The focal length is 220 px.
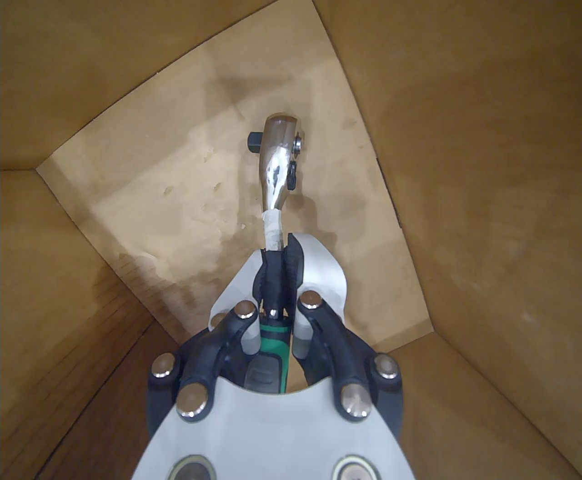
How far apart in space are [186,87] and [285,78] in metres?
0.064

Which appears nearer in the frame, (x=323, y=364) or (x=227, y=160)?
(x=323, y=364)

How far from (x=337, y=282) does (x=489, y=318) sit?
9.8 centimetres

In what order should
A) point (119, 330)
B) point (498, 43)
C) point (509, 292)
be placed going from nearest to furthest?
point (498, 43), point (509, 292), point (119, 330)

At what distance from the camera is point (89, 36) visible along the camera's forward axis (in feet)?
0.246

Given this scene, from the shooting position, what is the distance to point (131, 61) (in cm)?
10.4

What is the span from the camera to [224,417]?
0.055 metres

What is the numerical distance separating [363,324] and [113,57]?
0.821 ft

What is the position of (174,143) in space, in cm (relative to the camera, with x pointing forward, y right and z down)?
(14.5, -7.5, -6.5)

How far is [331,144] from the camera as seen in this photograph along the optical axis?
0.497ft

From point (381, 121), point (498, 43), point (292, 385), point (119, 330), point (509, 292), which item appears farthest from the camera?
point (292, 385)

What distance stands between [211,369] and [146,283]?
14.3 centimetres

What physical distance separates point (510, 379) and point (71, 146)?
12.57 inches

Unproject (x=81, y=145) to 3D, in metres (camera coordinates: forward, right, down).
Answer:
(0.140, -0.139, -0.065)

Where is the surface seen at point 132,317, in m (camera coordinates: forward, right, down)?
(0.168, -0.118, 0.060)

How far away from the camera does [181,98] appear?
136 millimetres

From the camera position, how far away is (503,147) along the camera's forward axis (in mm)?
66

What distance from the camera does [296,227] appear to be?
0.558 ft

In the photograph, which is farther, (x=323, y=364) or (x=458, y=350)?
(x=458, y=350)

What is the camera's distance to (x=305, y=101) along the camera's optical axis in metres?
0.142

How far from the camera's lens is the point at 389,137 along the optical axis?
12.5 centimetres

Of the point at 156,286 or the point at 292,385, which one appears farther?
the point at 292,385

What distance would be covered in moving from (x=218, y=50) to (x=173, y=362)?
0.551ft
